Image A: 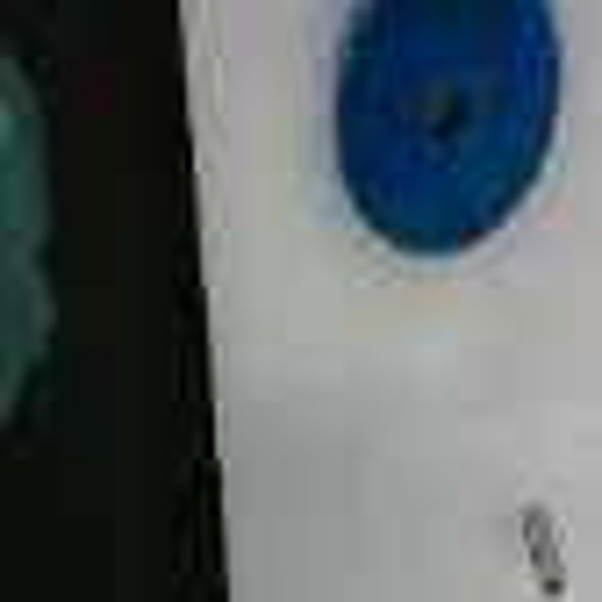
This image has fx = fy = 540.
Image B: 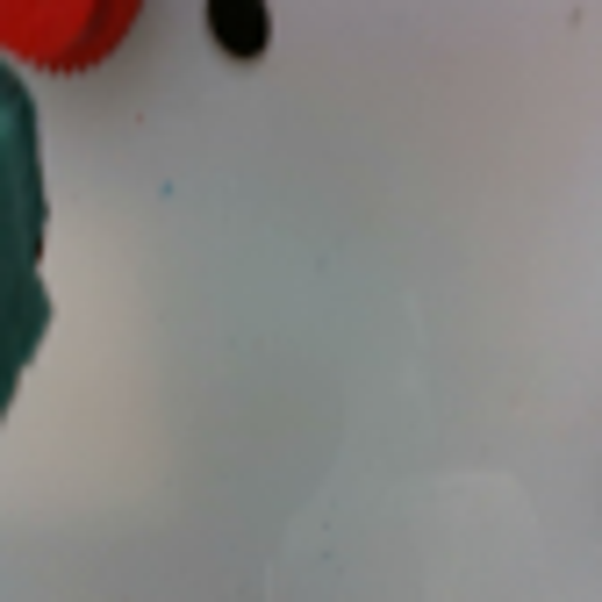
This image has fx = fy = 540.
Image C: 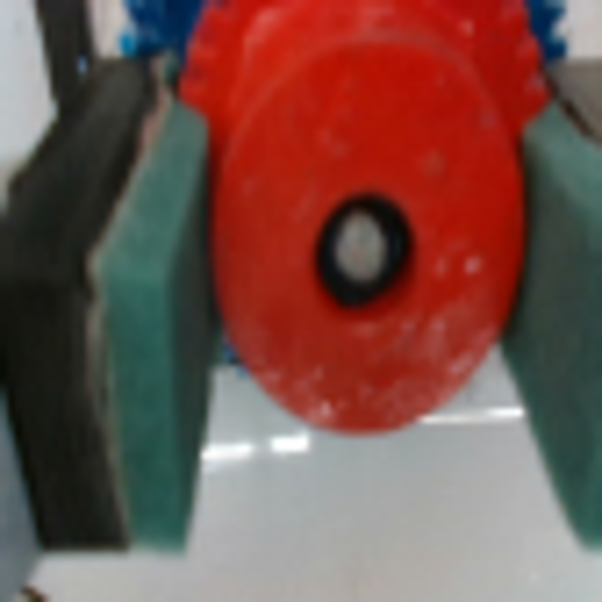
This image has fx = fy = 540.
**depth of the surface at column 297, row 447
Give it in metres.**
0.296 metres

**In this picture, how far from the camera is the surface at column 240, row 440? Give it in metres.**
0.295 metres

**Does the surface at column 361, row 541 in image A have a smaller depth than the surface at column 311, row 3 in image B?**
No

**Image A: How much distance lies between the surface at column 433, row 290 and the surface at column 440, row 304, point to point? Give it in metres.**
0.009 metres

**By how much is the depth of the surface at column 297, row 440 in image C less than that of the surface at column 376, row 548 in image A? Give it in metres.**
0.052 metres

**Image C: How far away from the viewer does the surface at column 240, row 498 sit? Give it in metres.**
0.304 metres

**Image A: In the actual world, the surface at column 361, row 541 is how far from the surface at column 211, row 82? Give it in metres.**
0.304 metres

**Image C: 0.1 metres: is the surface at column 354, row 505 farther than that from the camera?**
Yes

